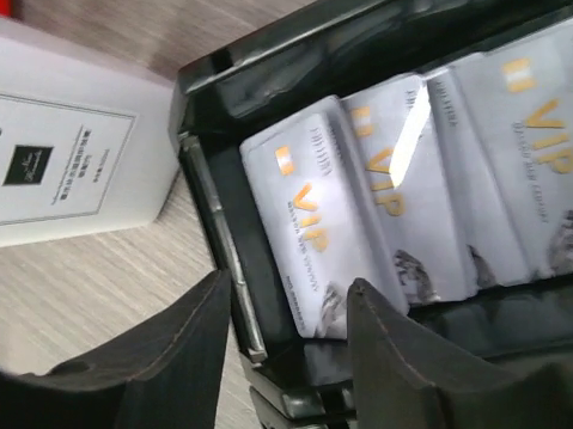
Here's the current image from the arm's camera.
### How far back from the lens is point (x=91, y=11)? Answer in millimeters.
Depth: 261 mm.

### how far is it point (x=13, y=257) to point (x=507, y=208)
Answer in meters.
That's roughly 0.28 m.

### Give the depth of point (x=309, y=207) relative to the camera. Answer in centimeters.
Its depth is about 19 cm.

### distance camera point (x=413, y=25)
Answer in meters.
The depth is 0.15 m.

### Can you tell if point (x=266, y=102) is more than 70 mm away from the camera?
Yes.

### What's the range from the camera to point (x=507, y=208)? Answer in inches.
It's roughly 7 in from the lens.

